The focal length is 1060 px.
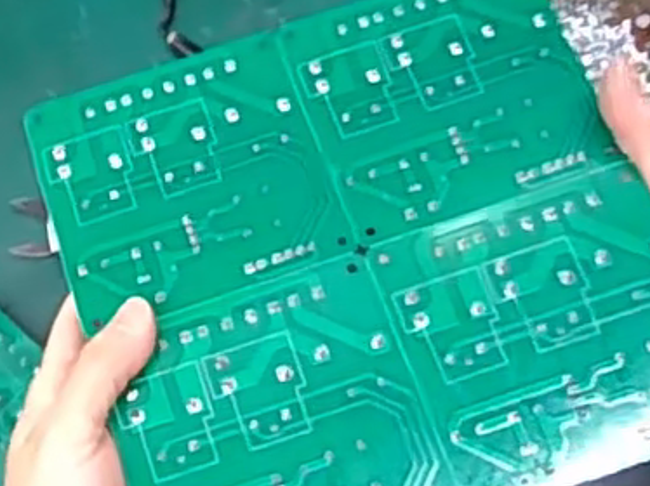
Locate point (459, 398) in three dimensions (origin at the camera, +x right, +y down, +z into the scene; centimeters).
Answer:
(4.1, 4.8, 32.6)

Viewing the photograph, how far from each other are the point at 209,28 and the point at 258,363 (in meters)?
0.259

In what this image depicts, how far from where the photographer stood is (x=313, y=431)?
1.061ft

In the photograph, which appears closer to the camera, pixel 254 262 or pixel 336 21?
pixel 254 262

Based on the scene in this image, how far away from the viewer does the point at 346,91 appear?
372mm

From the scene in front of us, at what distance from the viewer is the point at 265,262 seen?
346mm

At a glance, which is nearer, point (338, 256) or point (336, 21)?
point (338, 256)

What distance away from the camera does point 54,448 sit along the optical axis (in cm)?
30.6

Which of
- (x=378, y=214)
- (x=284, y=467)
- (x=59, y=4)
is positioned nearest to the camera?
(x=284, y=467)

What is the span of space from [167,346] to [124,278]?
0.028 m

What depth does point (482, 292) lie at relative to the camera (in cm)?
34.0

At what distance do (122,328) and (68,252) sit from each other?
0.041 m

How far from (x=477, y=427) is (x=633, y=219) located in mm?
86

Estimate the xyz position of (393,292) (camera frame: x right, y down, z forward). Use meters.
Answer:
(0.022, 0.016, 0.341)

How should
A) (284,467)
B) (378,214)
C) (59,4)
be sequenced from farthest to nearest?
(59,4) → (378,214) → (284,467)

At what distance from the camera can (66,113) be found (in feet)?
1.216

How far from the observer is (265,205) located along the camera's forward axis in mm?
355

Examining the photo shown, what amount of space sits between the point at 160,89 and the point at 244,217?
59 mm

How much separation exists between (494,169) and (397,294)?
0.054m

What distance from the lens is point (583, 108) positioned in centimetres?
36.7

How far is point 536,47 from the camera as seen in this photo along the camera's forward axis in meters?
0.377

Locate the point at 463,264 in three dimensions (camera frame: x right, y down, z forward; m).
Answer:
(0.044, 0.007, 0.344)

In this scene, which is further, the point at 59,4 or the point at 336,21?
the point at 59,4
